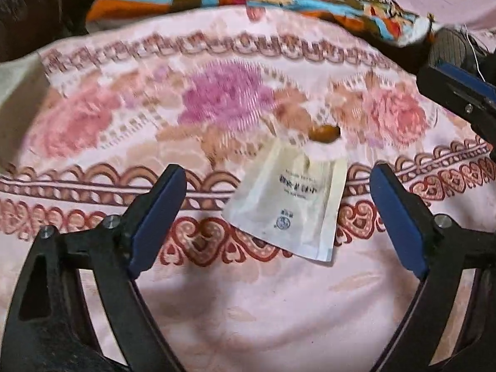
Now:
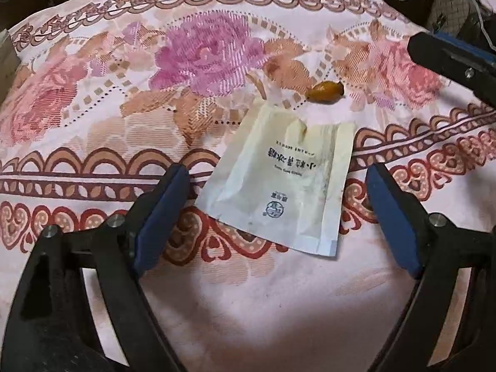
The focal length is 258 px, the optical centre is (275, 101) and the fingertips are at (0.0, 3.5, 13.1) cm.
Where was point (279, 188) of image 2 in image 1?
[287, 206]
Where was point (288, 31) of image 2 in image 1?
[294, 81]
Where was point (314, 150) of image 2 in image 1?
[316, 178]
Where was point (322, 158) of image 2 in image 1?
[322, 185]
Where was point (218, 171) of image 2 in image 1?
[239, 191]
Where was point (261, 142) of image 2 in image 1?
[273, 170]
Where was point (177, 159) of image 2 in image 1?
[203, 177]
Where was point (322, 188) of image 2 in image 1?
[321, 208]
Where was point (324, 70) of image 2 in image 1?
[323, 115]
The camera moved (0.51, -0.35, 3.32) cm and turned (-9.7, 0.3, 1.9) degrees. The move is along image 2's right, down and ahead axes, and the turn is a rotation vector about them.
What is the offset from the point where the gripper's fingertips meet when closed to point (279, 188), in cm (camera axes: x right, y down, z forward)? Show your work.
Match in image 1: (287, 206)
Lens distortion: too large to triangulate
Depth: about 11.1 cm
Right of the camera: about 0.2 cm
Down from the camera: about 3.9 cm
Offset = (right, down, depth) - fingertips = (0.2, 3.9, 11.1) - (0.0, 3.5, 13.1) = (0.2, 0.4, -2.0) cm
Between the fingers? yes
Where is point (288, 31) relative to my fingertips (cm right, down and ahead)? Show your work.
Match in image 1: (294, 81)
Lens distortion: small
With the camera's turn undone = (294, 81) rotated by (9.7, -0.3, -1.9) degrees = (292, 35)
Shift in x = 292 - 288 = 4 px, too small to triangulate
Depth: about 19.7 cm
Right of the camera = (x - centre x) * depth / focal length = (288 - 275) * 19.7 / 258 = 1.0 cm
Down from the camera = (y - centre y) * depth / focal length = (31 - 101) * 19.7 / 258 = -5.3 cm
Offset = (right, down, depth) - fingertips = (1.0, -5.3, 19.7) - (0.0, 3.5, 13.1) = (1.0, -8.8, 6.6) cm
Between the fingers? no
